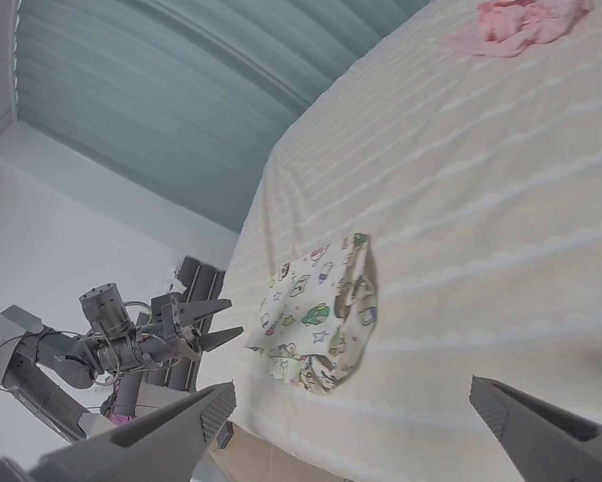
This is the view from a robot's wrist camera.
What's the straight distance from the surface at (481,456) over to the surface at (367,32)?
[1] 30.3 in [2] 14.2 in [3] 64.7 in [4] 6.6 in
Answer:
[3]
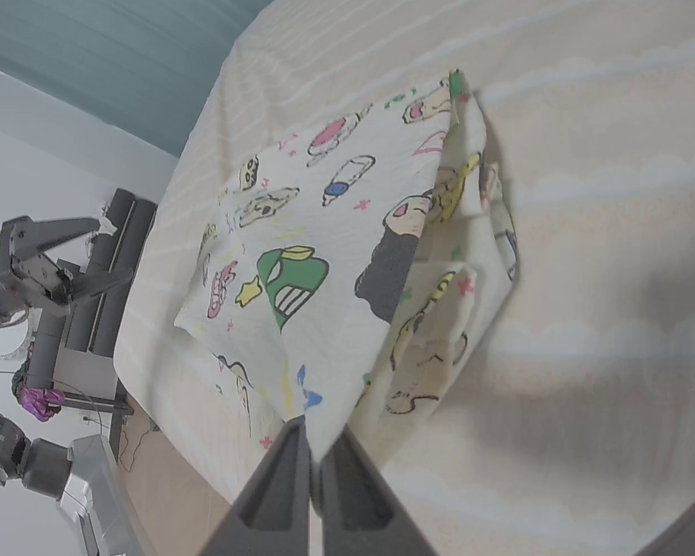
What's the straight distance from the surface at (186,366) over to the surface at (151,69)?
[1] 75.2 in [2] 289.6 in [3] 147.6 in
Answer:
[1]
